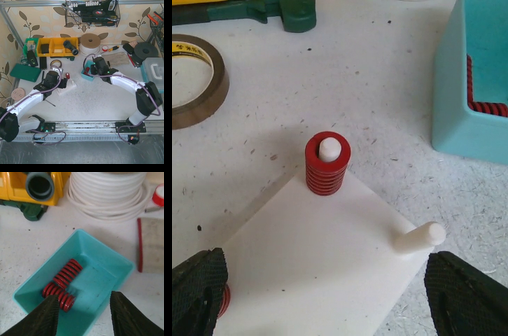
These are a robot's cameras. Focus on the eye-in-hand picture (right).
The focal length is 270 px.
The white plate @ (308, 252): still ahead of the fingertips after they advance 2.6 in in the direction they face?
Yes
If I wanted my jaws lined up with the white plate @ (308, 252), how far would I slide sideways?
Left 16 mm
